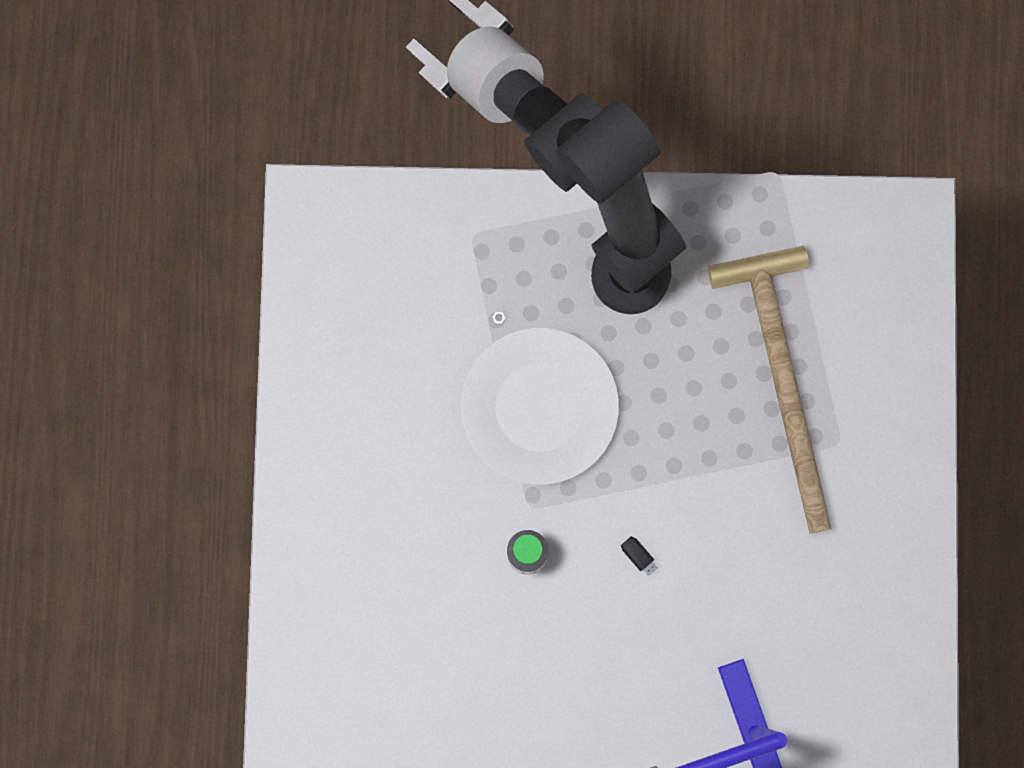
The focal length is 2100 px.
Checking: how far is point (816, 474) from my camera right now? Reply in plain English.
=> Point (816, 474) sits about 231 centimetres away.
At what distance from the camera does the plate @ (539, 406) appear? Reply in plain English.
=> The depth is 234 centimetres.
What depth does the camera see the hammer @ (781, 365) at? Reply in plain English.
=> It's about 232 centimetres away.
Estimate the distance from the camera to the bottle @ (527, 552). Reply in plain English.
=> Maybe 221 centimetres.
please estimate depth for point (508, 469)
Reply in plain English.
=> Around 232 centimetres.
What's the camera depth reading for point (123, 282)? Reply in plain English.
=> Estimated at 316 centimetres.
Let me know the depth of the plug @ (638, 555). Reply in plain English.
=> Maybe 231 centimetres.
